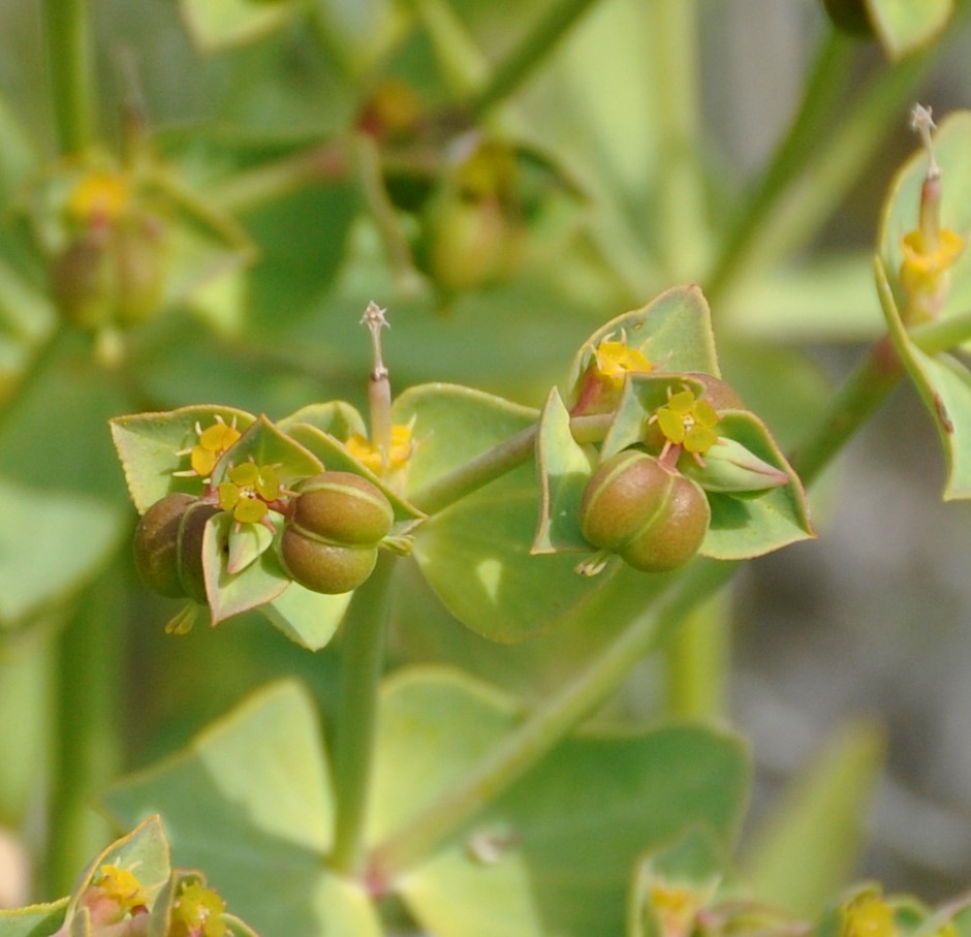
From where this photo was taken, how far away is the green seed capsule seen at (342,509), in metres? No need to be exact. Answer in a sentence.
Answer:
The green seed capsule seen at (342,509) has a depth from the camera of 0.08 metres.
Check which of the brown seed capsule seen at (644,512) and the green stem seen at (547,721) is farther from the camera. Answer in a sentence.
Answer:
In terms of distance to the camera, between the brown seed capsule seen at (644,512) and the green stem seen at (547,721) the larger belongs to the green stem.
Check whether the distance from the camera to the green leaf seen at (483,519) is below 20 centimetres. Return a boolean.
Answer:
true
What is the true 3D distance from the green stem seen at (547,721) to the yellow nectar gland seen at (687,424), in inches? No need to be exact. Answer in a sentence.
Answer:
The actual distance between the green stem seen at (547,721) and the yellow nectar gland seen at (687,424) is close to 1 inch.
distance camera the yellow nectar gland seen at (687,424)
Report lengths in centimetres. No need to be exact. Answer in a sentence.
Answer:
In this image, the depth of the yellow nectar gland seen at (687,424) is roughly 8 centimetres.
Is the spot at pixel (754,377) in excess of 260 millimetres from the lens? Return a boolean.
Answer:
false
